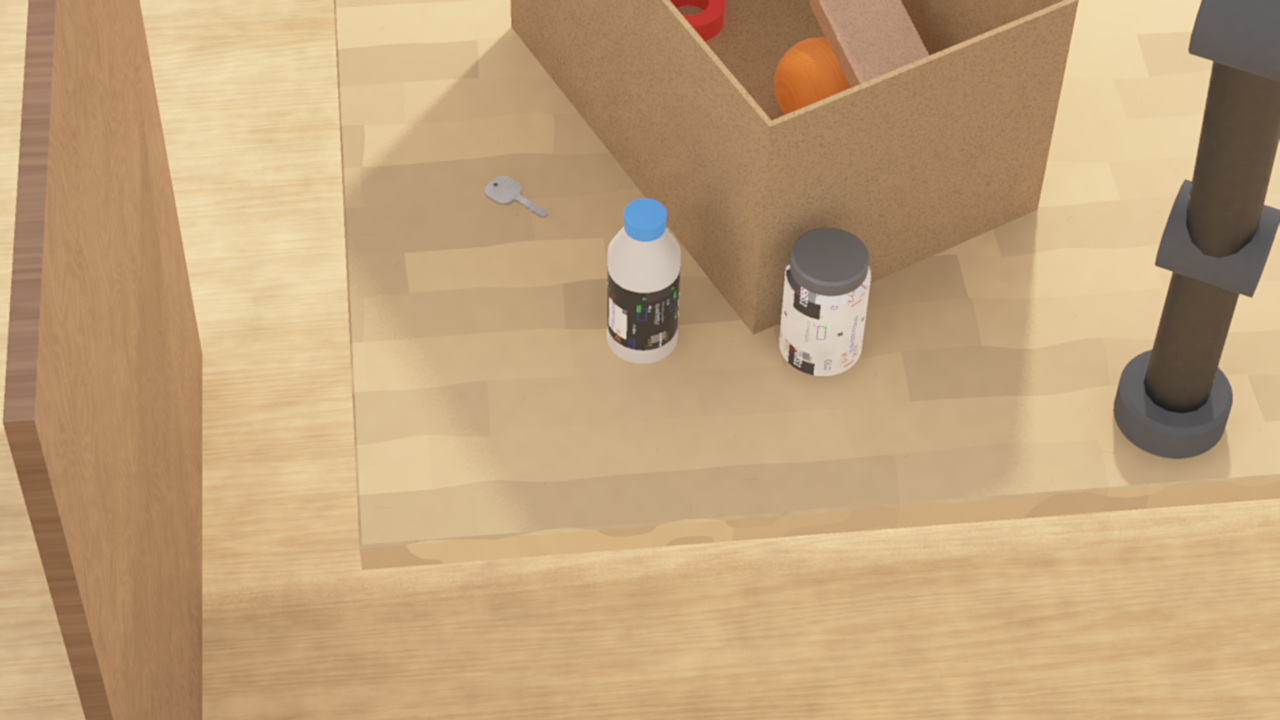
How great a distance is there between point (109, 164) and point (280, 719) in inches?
27.40

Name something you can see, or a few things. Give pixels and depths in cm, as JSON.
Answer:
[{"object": "bottle", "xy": [643, 285], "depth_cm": 185.9}, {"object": "key", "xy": [510, 194], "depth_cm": 202.8}]

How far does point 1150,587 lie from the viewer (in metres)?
2.736

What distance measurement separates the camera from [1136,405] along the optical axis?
1.864 meters

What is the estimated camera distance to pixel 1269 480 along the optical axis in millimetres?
1873

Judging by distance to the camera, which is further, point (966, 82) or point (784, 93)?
point (784, 93)

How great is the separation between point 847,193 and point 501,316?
0.277m

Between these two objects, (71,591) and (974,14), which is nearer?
(71,591)

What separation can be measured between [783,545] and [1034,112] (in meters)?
0.922

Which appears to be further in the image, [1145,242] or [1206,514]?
[1206,514]

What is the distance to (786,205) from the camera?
185.1 cm

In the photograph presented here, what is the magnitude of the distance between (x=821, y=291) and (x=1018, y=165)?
225mm

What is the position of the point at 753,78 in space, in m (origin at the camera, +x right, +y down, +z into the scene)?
(0.092, -0.228, 2.115)

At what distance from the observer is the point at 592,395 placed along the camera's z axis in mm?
1907

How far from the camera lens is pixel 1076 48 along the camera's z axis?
7.045 ft

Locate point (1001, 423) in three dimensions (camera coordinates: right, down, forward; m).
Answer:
(0.262, 0.046, 1.897)

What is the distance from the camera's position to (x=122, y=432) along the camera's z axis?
212.0cm

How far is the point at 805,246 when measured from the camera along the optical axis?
186.1 centimetres
